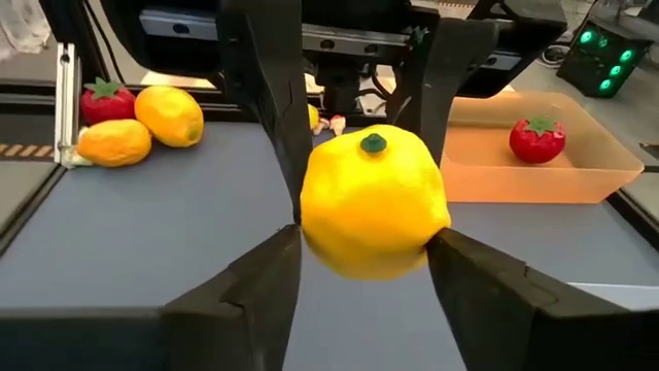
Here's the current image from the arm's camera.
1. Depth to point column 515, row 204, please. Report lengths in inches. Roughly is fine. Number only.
18
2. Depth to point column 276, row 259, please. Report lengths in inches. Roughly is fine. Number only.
3
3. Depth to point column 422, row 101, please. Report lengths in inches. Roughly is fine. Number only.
5
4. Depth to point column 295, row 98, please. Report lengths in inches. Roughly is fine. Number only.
5
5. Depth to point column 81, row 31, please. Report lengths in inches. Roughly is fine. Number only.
17
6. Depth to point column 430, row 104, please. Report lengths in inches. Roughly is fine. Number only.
5
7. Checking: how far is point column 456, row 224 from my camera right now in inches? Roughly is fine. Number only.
16
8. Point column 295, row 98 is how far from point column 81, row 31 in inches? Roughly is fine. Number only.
19
